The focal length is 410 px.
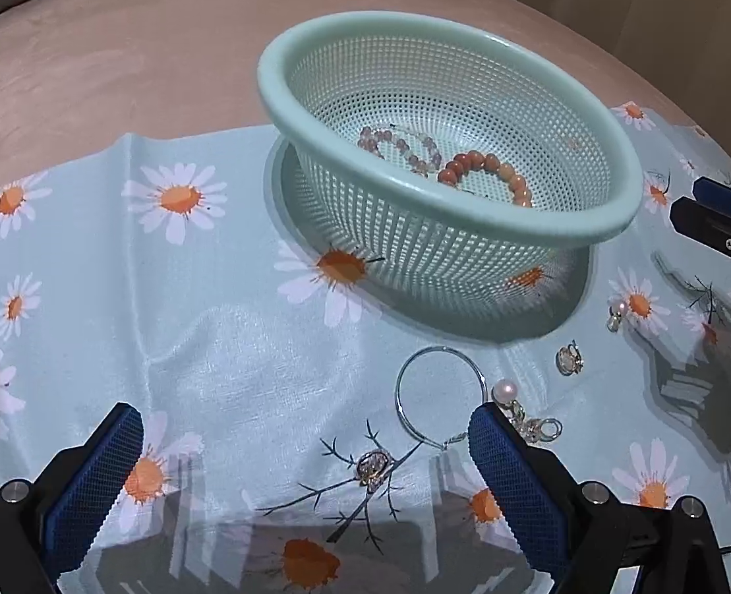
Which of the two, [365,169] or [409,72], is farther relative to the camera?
[409,72]

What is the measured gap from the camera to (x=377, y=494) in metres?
0.144

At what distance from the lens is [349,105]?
0.258m

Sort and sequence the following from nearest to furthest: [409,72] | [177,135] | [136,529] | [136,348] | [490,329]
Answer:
1. [136,529]
2. [136,348]
3. [490,329]
4. [177,135]
5. [409,72]

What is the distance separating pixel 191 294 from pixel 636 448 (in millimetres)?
237

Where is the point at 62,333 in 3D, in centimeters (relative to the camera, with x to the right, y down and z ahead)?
(-13.9, 1.8, 15.1)

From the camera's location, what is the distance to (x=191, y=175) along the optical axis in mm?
212

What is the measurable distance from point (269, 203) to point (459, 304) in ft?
0.369

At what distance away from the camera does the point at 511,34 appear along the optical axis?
459 millimetres

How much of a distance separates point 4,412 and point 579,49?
0.818 m

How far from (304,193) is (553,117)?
0.176 metres

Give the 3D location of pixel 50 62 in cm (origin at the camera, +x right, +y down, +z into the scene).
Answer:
(-35.2, -27.8, 30.4)

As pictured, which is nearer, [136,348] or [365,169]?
[365,169]

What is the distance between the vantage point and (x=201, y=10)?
0.393m

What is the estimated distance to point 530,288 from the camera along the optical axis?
21.4cm

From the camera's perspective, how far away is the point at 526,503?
7.9cm

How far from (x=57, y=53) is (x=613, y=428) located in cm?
63.1

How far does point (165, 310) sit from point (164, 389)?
37 mm

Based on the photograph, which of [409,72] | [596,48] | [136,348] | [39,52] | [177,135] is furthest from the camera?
[596,48]

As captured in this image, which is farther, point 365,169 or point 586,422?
point 586,422

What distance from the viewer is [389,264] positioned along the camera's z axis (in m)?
0.203

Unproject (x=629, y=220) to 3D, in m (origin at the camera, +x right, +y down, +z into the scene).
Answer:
(0.115, -0.031, 0.145)

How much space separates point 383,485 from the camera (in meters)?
0.147
